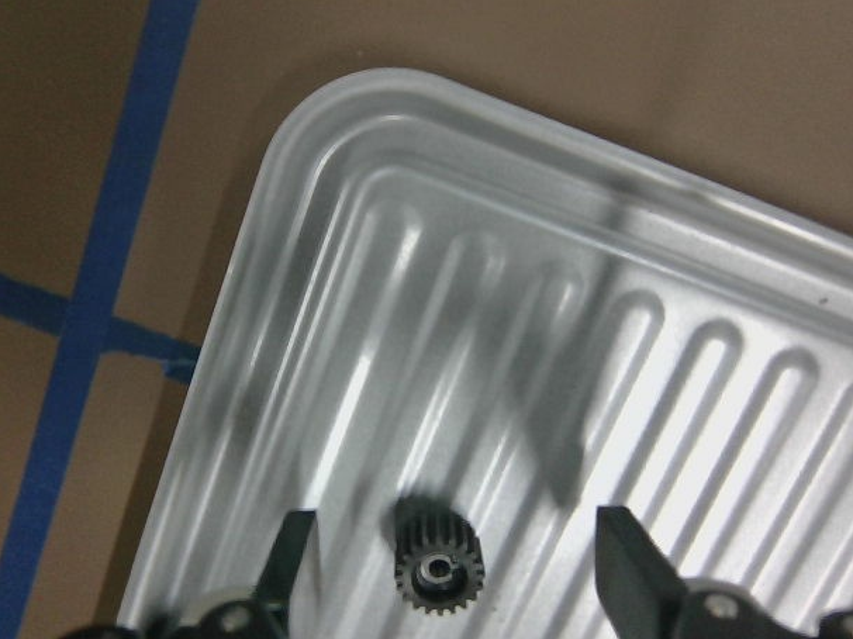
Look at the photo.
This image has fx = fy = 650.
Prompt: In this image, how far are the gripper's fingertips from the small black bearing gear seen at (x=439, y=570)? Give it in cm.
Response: ~0.8cm.

